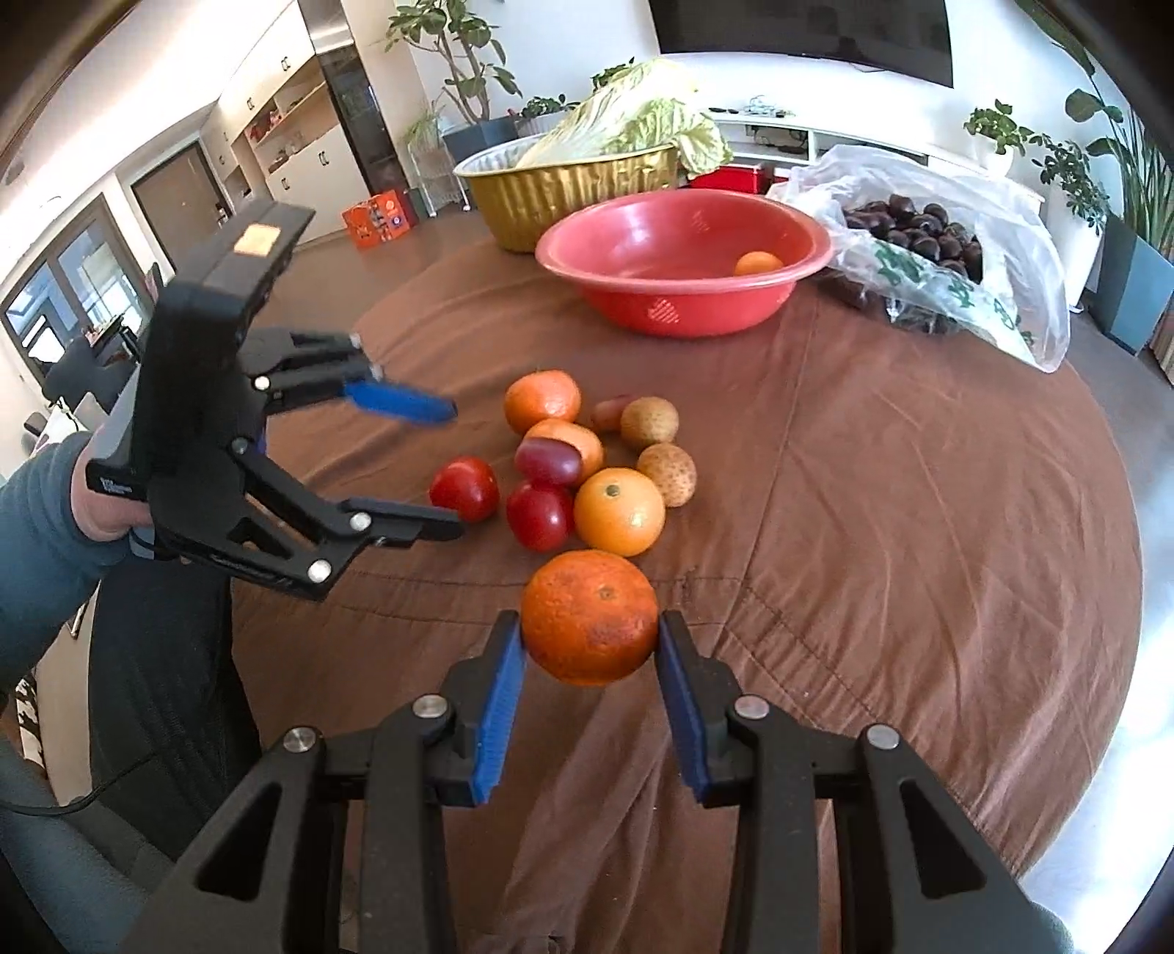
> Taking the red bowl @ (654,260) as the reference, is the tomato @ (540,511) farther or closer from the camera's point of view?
Closer.
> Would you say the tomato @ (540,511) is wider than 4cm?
No.
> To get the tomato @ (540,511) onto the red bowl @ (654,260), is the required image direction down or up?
Up.
